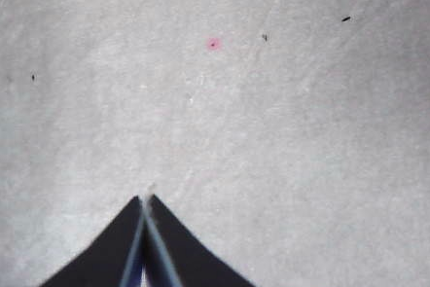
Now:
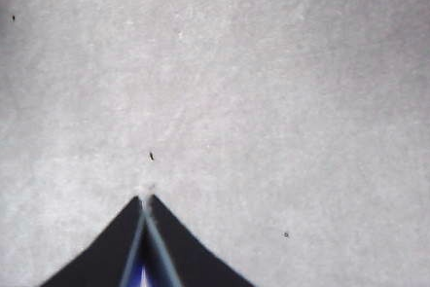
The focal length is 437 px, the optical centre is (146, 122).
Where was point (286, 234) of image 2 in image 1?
out of view
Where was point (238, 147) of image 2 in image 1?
[247, 212]
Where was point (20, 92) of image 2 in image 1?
[35, 149]
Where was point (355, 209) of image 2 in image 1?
[362, 280]
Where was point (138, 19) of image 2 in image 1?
[151, 84]
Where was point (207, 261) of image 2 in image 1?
on the gripper
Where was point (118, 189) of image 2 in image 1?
hidden
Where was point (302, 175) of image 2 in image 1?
[309, 243]
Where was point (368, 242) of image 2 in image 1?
out of view
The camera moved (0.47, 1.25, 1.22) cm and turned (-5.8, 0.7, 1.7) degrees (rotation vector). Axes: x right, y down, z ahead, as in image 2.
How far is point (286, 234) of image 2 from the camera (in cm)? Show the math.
Same point in image 1: out of view, so can't triangulate
Estimated depth ≈ 28.7 cm
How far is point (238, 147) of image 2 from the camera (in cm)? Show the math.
Same point in image 1: (247, 212)
Lens distortion: small
Corrected for the turn = (247, 212) rotated by (5.8, -0.7, -1.7) degrees = (242, 164)
Parallax in y = 164 − 147 = 17 px
Pixels from centre = 164 − 122 = 42 px
Depth = (focal length × move down − pixels from centre × move ahead) ÷ parallax = (437 × 1.25 − 42 × 1.22) ÷ 17 = (546.25 − 51.24) ÷ 17 = 495.01 ÷ 17 = 29.1 cm
